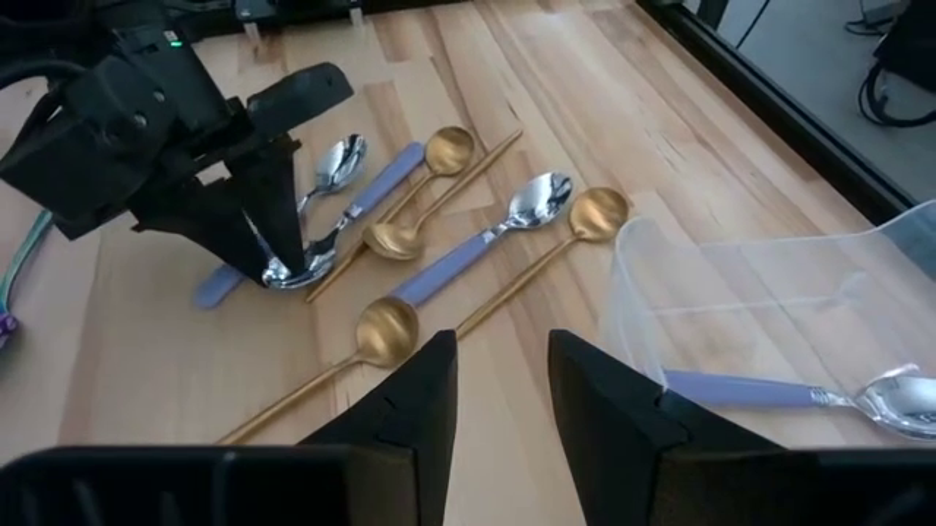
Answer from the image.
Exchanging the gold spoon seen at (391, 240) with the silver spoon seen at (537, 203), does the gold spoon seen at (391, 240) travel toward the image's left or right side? right
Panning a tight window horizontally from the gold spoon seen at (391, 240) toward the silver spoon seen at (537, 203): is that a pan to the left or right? right
